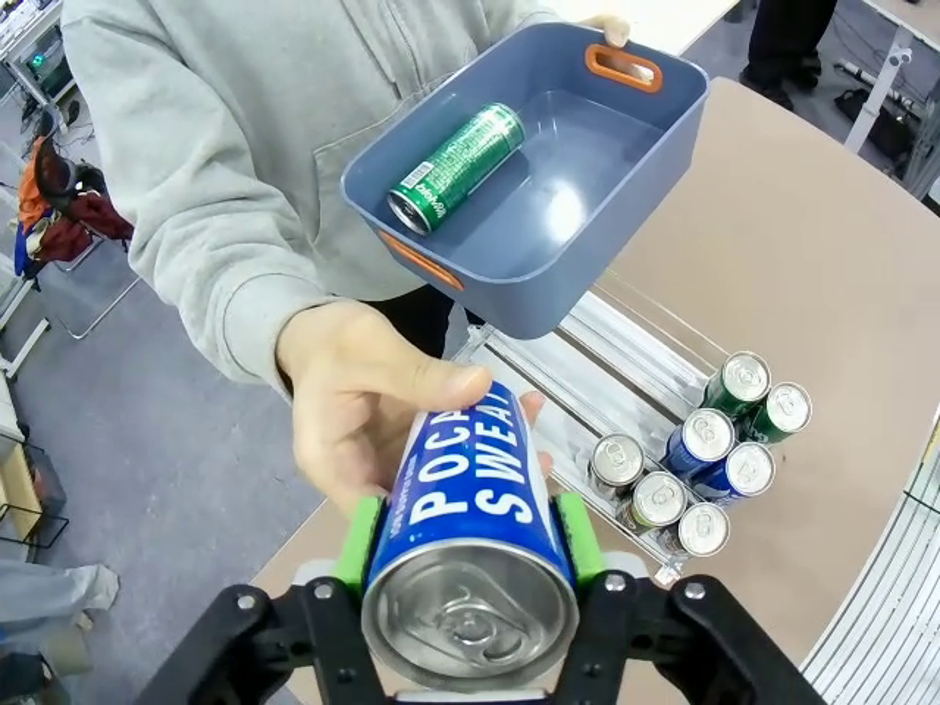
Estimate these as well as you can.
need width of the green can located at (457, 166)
Something like 4.9 cm.
